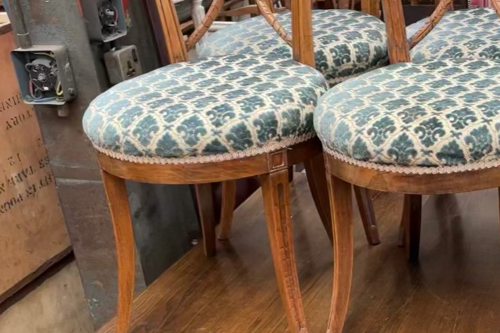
Going straight from the metal electrical box @ (44, 74) to the round seat cushion @ (440, 116) covers 0.9 meters.
Between the metal electrical box @ (44, 74) and the round seat cushion @ (440, 116), the nearer to the camera turns out to be the round seat cushion.
